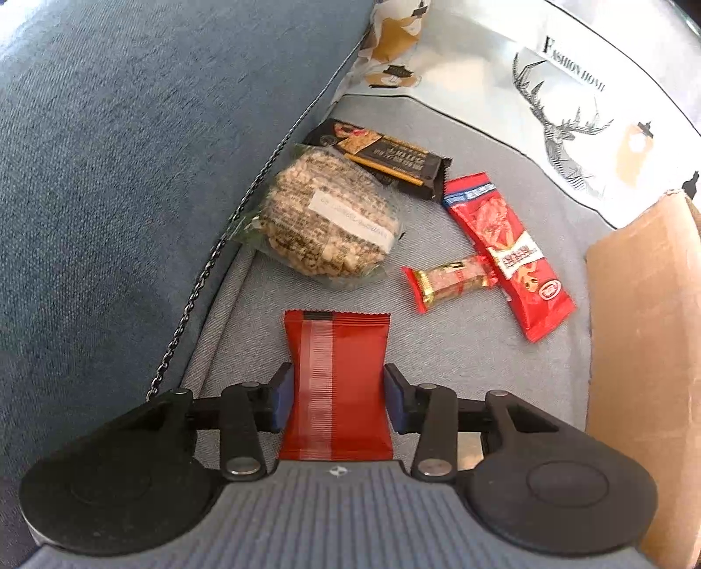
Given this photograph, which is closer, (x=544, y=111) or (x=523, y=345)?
(x=523, y=345)

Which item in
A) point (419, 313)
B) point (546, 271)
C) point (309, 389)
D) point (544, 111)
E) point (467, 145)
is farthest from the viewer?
point (544, 111)

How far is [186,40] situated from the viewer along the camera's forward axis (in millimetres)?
78

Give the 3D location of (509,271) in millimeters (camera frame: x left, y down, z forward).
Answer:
(-124, -16, 217)

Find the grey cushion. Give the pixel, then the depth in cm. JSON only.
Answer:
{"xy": [460, 350], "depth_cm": 19.5}

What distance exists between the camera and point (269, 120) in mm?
154

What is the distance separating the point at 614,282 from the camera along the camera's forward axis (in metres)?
0.208

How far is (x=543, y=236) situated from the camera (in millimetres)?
246

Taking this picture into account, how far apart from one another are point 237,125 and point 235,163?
0.021 m

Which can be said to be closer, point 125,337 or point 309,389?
point 125,337

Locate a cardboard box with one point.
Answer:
[649, 350]

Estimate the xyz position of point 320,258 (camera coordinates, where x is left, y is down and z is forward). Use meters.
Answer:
(0.011, -0.018, 0.170)

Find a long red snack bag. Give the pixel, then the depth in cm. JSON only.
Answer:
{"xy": [508, 258], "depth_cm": 22.3}

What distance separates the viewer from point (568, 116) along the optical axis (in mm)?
331

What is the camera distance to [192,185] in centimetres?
10.7

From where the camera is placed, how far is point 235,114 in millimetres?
114

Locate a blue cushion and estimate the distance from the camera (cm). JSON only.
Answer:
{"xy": [132, 175], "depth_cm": 7.4}

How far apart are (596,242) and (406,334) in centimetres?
22.9

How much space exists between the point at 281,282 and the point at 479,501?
0.165 meters

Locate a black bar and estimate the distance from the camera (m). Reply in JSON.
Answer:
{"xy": [386, 158], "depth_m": 0.225}

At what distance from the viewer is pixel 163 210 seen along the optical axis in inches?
3.69

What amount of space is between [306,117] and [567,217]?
269 millimetres

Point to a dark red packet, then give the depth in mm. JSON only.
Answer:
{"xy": [336, 385], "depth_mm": 143}
